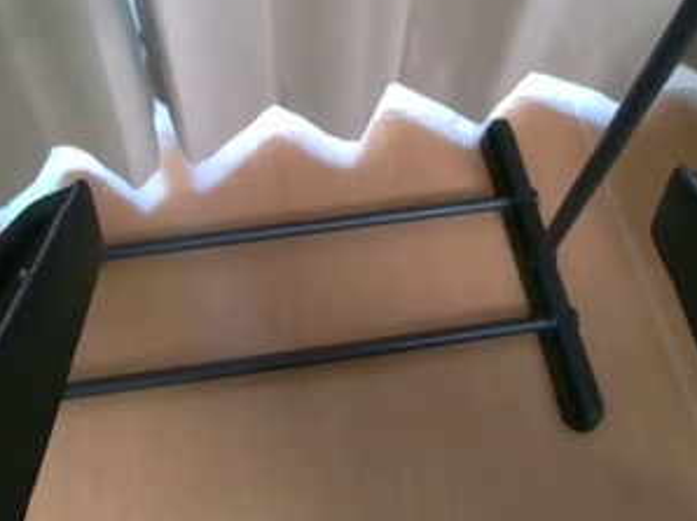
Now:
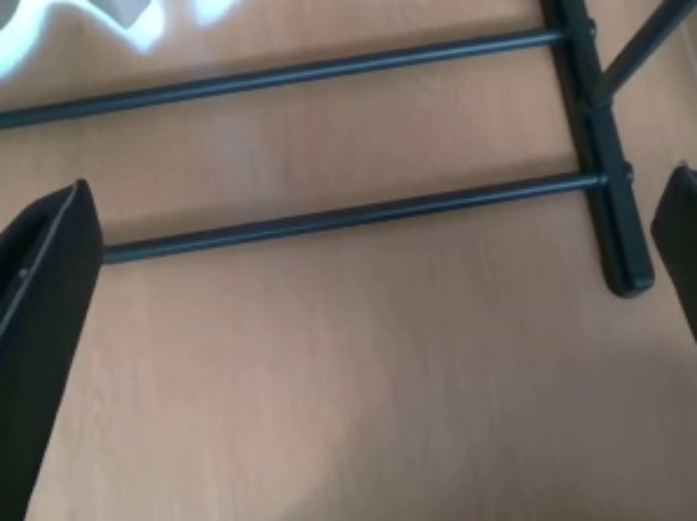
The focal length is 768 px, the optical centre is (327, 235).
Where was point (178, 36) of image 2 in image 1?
[178, 200]
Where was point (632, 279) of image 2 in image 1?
[585, 413]
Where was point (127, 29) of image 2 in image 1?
[136, 190]
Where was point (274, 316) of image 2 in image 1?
[257, 446]
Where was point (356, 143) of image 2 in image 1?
[333, 291]
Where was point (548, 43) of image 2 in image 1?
[498, 208]
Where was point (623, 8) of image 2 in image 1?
[560, 179]
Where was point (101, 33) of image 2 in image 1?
[111, 196]
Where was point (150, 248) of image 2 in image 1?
[144, 381]
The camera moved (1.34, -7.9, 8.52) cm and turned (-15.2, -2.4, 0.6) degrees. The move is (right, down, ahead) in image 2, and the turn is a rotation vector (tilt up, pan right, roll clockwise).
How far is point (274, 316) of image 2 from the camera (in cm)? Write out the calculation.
In image 1: (257, 446)
Lens distortion: small
With the camera's turn undone = (257, 446) rotated by (15.2, 2.4, -0.6) degrees = (293, 237)
Shift in y = 237 - 316 = -79 px
Pixels from centre = 237 - 235 = 2 px
Depth = (focal length * move down - pixels from centre * move ahead) / shift = (768 * (-7.9) - 2 * 8.52) / (-79) = (-6067.2 - 17.04) / (-79) = -6084.24 / (-79) = 77.0 cm
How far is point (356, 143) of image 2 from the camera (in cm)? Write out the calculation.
In image 1: (333, 291)
Lens distortion: small
With the camera's turn undone = (333, 291) rotated by (15.2, 2.4, -0.6) degrees = (365, 85)
Shift in y = 85 - 143 = -58 px
Pixels from centre = 85 - 235 = -150 px
Depth = (focal length * move down - pixels from centre * move ahead) / shift = (768 * (-7.9) - (-150) * 8.52) / (-58) = (-6067.2 - (-1278)) / (-58) = -4789.2 / (-58) = 82.6 cm
